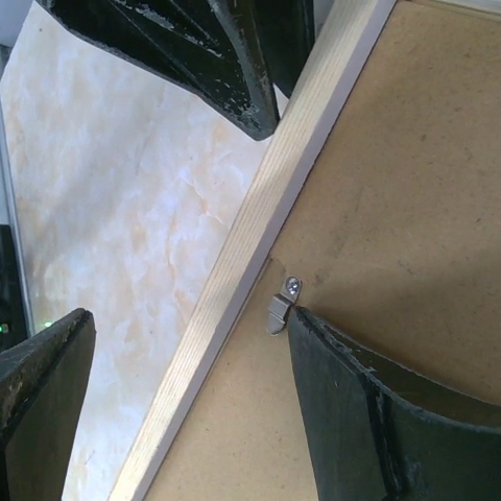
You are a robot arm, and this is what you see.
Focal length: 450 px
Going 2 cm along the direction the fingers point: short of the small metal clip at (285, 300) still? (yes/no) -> no
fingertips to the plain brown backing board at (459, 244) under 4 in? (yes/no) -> yes
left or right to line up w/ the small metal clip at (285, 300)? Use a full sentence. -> Measured against the claw, the small metal clip at (285, 300) lies right.
